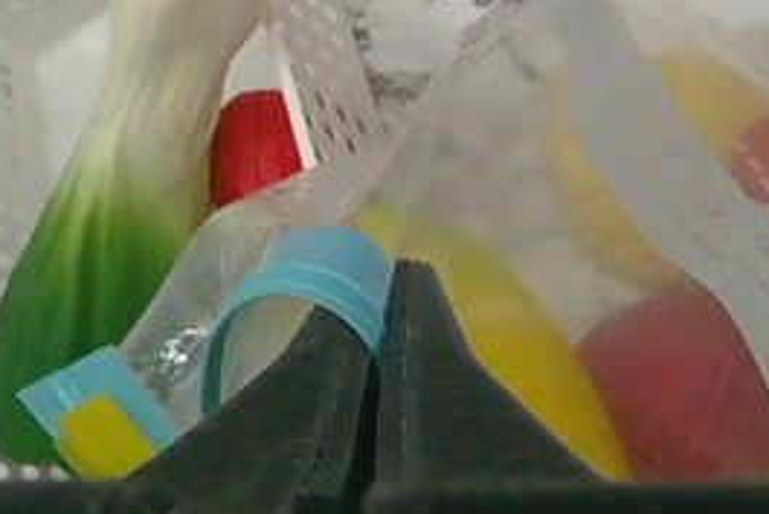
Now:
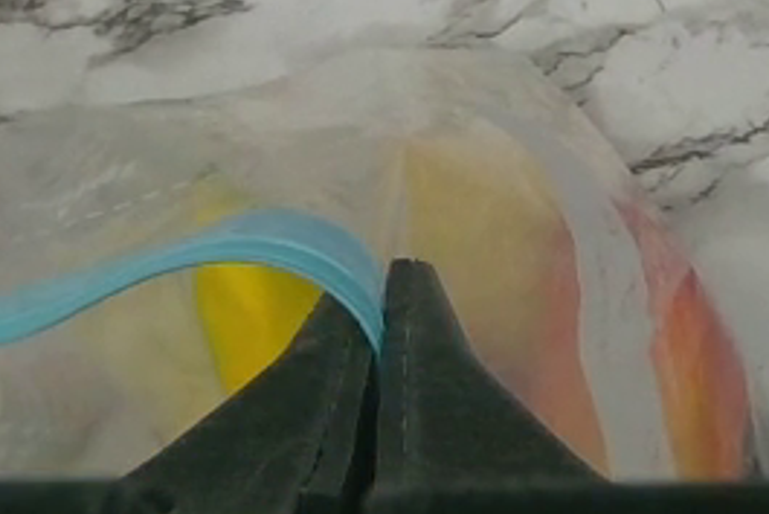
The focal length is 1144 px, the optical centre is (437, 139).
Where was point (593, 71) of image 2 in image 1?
out of view
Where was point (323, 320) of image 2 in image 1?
on the gripper
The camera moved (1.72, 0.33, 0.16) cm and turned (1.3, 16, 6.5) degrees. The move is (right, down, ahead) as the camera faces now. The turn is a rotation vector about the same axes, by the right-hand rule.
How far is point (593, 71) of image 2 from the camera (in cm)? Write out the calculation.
Match in image 1: out of view, so can't triangulate
Depth by eye ≈ 40.3 cm
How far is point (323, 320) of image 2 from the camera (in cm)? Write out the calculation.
Match in image 1: it moves with the camera, so can't triangulate
Depth by eye ≈ 12.0 cm
